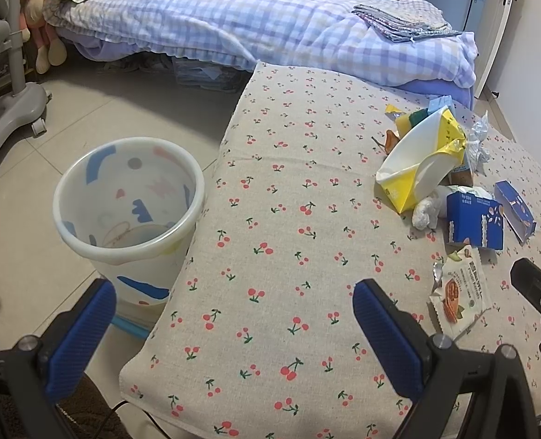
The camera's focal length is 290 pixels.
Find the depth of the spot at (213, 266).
I'd estimate 24.4 centimeters.
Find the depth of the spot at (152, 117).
I'd estimate 87.7 centimeters.
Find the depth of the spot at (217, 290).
I'd estimate 23.0 centimeters.
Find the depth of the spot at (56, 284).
I'd estimate 48.5 centimeters.
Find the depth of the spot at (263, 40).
I'd estimate 58.9 centimeters.
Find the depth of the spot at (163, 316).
I'd estimate 21.7 centimeters.
